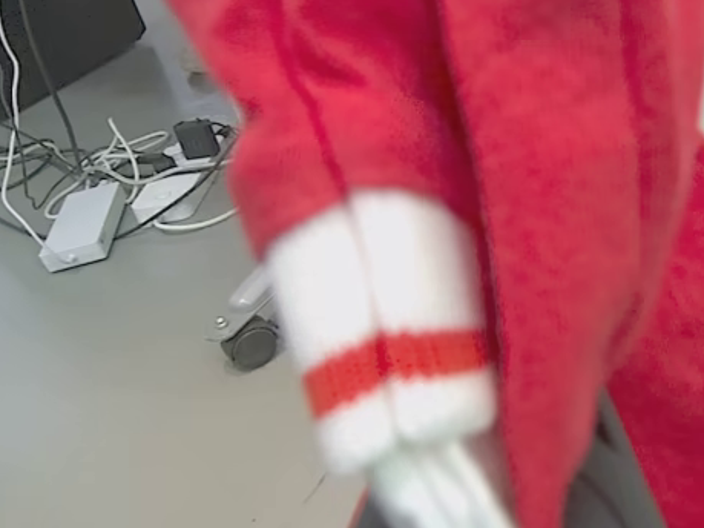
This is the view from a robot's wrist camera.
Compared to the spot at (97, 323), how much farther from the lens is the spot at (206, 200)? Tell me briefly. Around 21 cm deeper.
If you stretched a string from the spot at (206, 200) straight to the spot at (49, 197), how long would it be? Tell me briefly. 34 cm
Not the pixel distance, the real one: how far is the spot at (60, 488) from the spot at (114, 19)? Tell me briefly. Close to 163 cm.
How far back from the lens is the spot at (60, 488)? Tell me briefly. I'd say 85 cm.
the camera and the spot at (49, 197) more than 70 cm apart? yes
